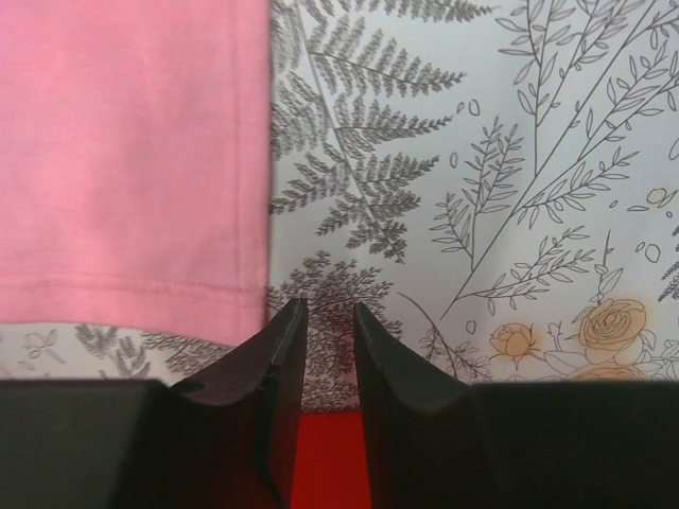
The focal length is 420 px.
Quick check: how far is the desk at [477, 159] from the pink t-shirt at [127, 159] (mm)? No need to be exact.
That's roughly 114 millimetres.
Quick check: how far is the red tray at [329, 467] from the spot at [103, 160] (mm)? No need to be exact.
That's roughly 141 millimetres.
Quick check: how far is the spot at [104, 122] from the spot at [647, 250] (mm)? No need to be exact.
That's roughly 193 millimetres.
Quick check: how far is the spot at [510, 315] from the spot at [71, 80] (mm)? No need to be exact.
That's roughly 174 millimetres.
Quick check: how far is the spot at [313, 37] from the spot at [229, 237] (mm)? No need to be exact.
That's roughly 71 millimetres.
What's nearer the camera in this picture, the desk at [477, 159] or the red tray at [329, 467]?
The desk, I think.
